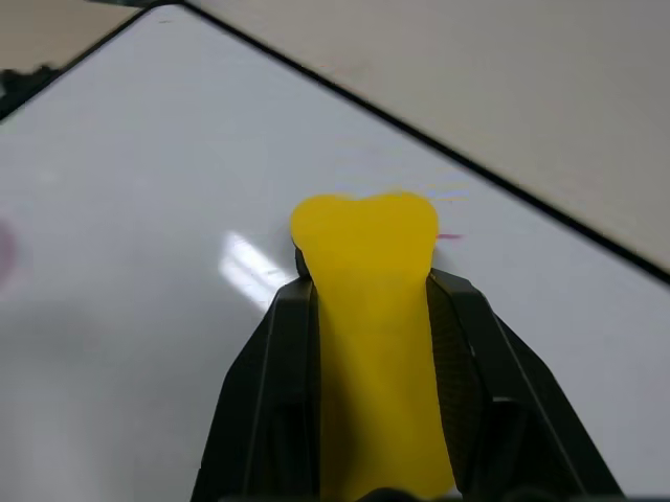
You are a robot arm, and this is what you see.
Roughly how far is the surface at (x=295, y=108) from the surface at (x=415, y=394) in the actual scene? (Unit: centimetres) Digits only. 11.1
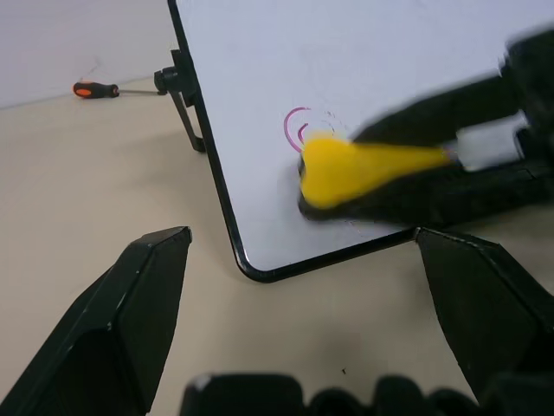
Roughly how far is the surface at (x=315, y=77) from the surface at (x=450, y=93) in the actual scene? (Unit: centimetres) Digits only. 7.8
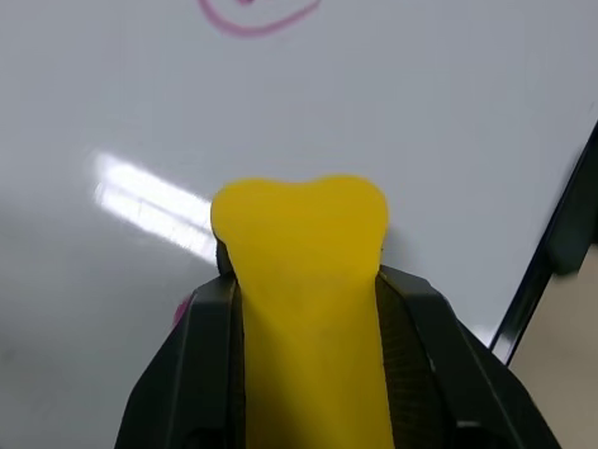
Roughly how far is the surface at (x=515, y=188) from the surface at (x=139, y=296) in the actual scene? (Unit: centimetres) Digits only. 9.8
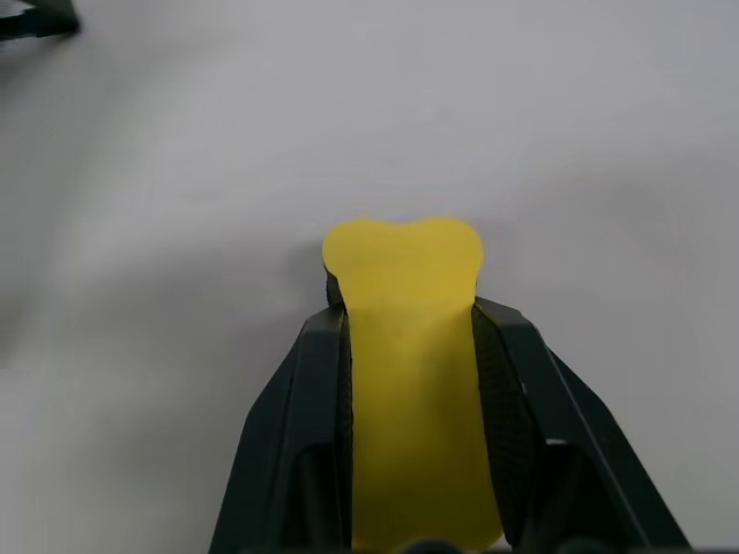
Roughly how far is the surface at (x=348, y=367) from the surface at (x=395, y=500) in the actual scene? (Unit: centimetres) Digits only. 2.5
